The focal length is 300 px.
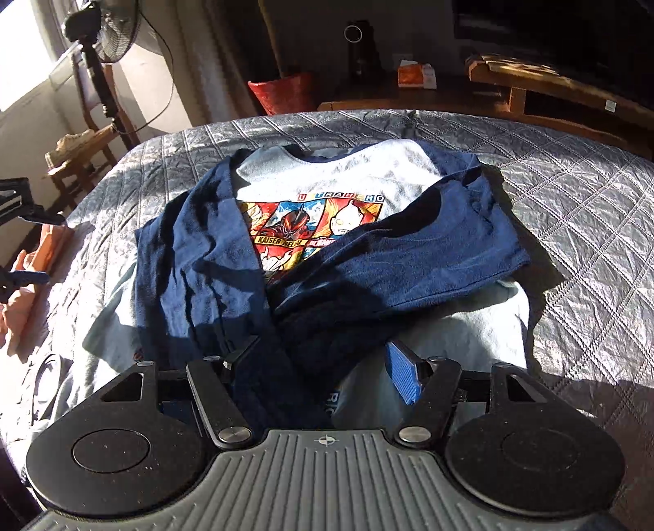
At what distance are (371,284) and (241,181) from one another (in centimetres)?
22.5

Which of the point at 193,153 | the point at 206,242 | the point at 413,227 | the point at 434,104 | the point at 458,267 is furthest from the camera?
the point at 434,104

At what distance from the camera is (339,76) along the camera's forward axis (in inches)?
37.01

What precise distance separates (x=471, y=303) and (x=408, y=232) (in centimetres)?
8.1

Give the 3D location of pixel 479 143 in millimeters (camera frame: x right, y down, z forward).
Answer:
(194, -168, 329)

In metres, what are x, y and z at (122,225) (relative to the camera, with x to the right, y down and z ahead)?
(-0.298, -0.073, 0.372)

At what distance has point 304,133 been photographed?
0.408 metres

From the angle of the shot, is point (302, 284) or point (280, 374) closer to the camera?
point (280, 374)

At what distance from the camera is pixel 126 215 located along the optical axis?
388 millimetres

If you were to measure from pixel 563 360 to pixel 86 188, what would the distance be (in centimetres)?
147.9

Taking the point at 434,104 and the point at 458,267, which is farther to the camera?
the point at 434,104

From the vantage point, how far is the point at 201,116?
1044 mm

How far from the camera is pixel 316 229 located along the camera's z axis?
0.273 m

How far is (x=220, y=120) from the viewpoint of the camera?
41.41 inches

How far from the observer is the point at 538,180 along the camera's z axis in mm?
271

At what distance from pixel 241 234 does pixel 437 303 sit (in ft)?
0.616

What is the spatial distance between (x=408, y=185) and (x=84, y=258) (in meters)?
0.444

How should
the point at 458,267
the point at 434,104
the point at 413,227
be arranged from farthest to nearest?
the point at 434,104 > the point at 413,227 > the point at 458,267

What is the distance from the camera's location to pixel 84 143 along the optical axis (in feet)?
3.032

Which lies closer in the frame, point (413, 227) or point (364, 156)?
point (413, 227)

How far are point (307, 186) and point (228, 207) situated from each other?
0.090 metres

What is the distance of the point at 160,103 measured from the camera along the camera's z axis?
3.172 ft

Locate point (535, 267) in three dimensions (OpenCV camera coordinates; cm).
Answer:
(16.9, -0.6, 20.7)
